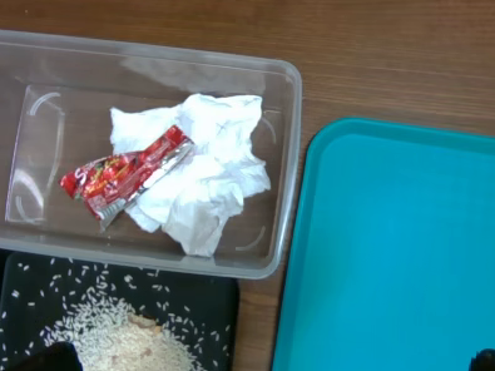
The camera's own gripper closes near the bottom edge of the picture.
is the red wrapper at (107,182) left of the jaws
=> Yep
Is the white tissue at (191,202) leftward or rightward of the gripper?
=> Left
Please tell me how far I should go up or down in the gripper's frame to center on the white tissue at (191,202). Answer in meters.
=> Down: 0.091 m
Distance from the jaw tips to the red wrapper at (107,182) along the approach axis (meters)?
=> 0.313 m
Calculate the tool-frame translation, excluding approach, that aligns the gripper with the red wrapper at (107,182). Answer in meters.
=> Left: 0.171 m, down: 0.072 m
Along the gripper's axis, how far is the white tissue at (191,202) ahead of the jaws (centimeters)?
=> 30.8 cm
